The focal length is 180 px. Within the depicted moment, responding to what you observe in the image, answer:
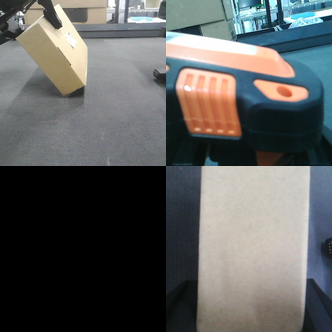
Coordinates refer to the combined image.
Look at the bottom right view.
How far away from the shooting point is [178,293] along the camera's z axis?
8.2cm

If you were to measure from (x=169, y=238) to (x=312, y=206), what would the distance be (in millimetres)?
268

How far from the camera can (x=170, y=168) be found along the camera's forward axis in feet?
0.676

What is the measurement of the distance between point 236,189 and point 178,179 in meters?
0.173

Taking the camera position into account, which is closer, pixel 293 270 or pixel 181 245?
pixel 293 270

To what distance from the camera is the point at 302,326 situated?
0.075m

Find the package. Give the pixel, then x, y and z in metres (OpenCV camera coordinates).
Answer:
[252, 243], at (0.001, -0.002, 0.070)

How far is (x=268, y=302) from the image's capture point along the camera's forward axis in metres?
0.072

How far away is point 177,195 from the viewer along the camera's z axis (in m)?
0.215

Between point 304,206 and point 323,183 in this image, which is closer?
point 304,206

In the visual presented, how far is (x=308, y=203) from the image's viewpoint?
0.244 feet

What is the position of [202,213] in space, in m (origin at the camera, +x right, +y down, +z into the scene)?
(-0.019, -0.014, 0.074)

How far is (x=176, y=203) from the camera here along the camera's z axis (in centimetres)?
21.2

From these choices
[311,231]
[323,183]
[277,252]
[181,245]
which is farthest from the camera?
[323,183]

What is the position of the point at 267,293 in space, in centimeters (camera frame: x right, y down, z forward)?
(0.7, 1.7, 7.1)

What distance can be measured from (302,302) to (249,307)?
0.021m

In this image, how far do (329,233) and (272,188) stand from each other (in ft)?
1.099

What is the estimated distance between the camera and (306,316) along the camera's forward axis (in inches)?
2.90
